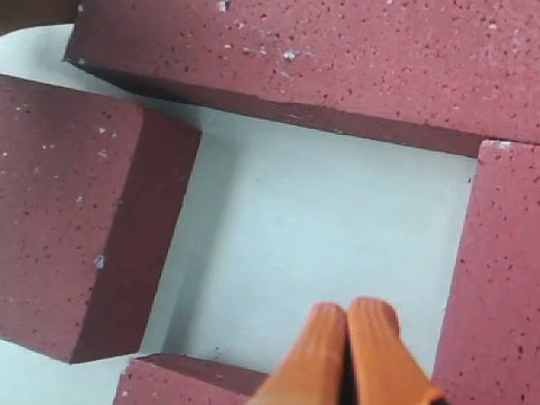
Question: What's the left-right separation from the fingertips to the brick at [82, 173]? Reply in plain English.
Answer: Maybe 12.4 cm left.

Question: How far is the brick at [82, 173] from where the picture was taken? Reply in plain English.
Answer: Approximately 27.3 cm.

